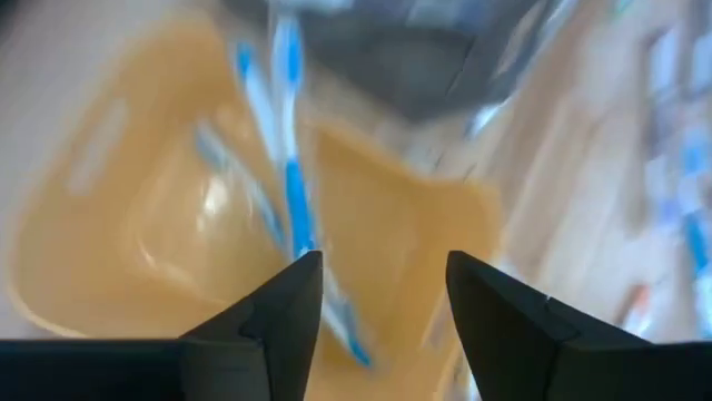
- Is the pointing axis of your fingers within 3.2 cm of the blue toothbrush near [292, 177]? Reply YES or NO.
- NO
- Identify whether the orange bin near [167, 223] is left or right of the gripper in the image. Tell me briefly.
- Easy: left.
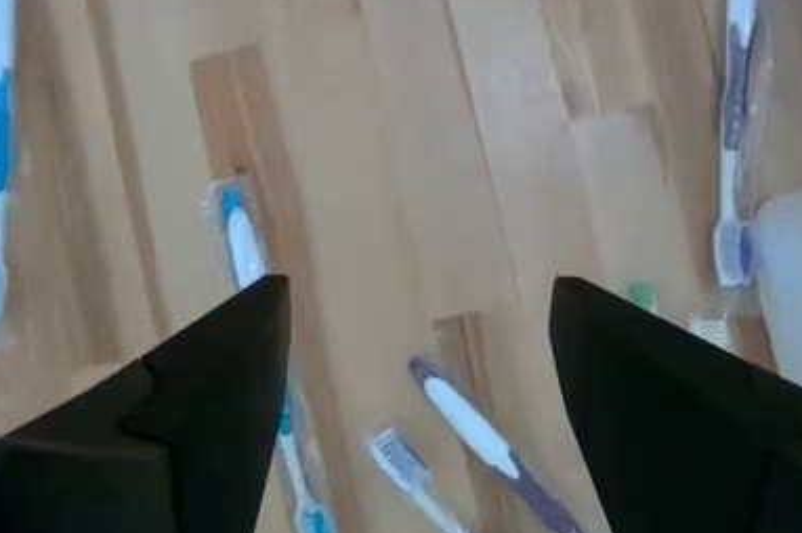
- Is the pointing axis of your fingers within 4.5 cm of the blue toothbrush near [244, 250]? Reply YES or NO.
- NO
